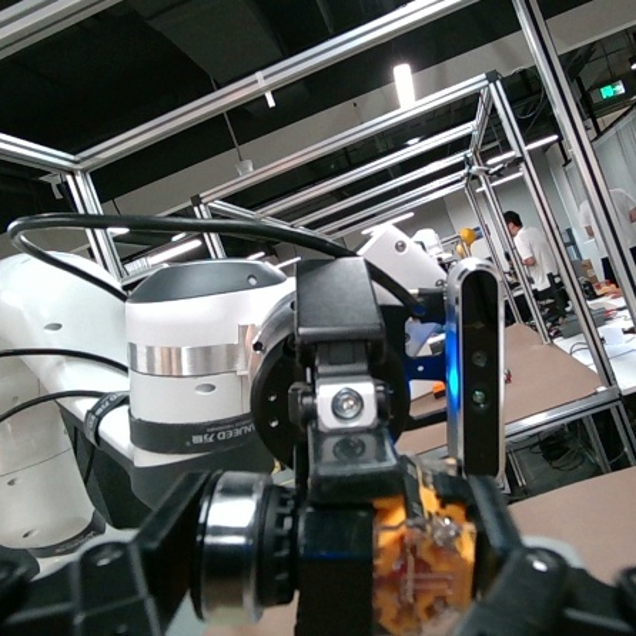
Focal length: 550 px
Lateral offset, tool tip to the switch at (x=412, y=565)? -> Close to 18 mm right.
